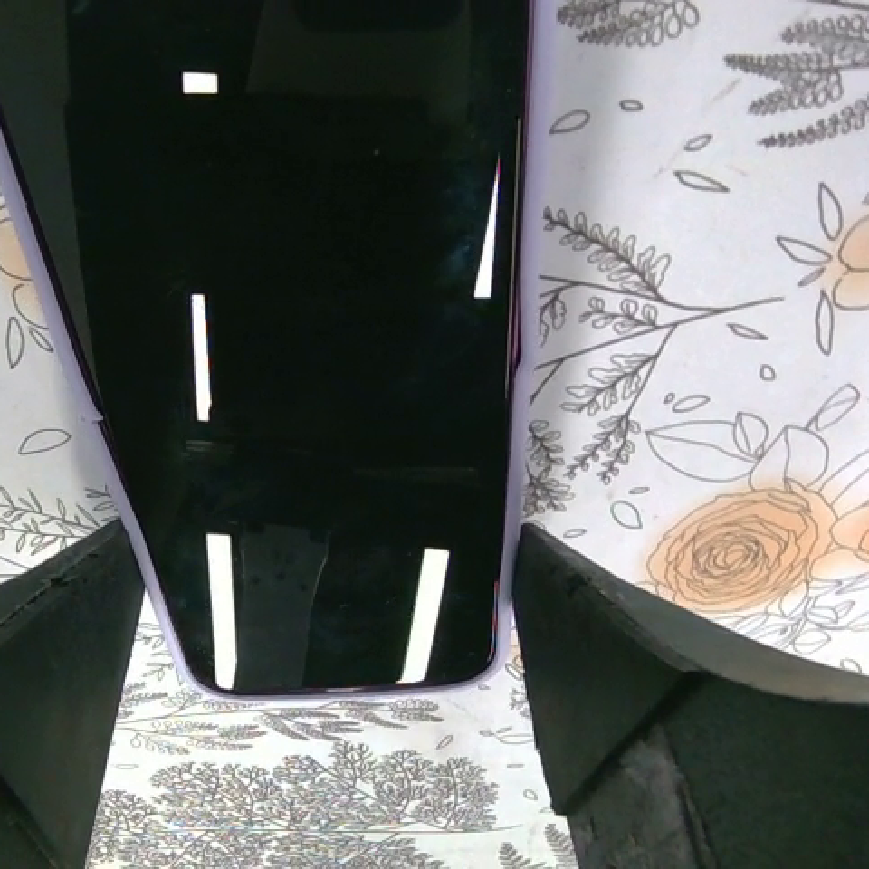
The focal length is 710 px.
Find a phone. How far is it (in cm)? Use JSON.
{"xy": [261, 190], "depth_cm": 10.2}
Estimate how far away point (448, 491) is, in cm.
12.9
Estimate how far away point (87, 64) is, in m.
0.09
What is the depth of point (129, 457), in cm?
12.6
